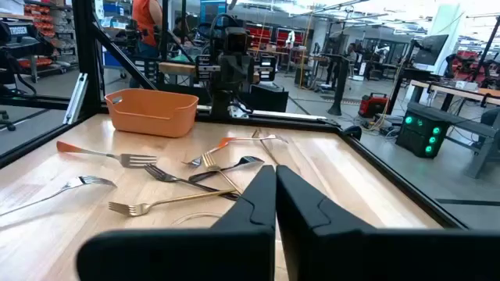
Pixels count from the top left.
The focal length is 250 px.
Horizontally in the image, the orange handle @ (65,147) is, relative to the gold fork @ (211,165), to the left.
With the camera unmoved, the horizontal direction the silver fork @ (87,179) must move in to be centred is right.
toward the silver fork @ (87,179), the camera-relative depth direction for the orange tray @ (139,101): closer
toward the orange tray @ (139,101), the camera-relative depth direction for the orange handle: farther
